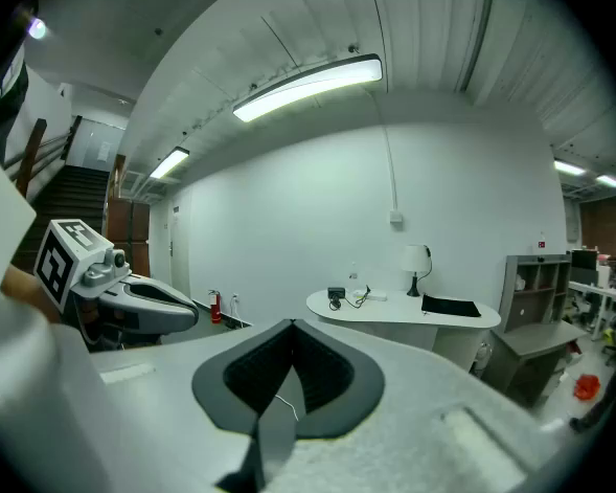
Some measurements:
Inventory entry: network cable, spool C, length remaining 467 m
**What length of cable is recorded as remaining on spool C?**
467 m

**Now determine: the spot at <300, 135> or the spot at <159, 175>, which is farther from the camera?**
the spot at <159, 175>

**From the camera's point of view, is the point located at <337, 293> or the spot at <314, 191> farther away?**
the spot at <314, 191>

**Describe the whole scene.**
Dark gripper fingers reach over a pale surface in the foreground, with a white device carrying black-and-white square markers to the left. Behind them, a white table with a lamp and a black mat stands against a plain wall, next to a grey desk with shelves. A staircase is on the far left, and long ceiling lights hang overhead.

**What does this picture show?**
A wide-angle view from a gripper over a pale tabletop shows an indoor room with white walls, a second table with a lamp, and equipment around it.

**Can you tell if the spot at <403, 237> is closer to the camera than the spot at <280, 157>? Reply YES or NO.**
YES

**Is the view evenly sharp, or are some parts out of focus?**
Blurry at the lower left

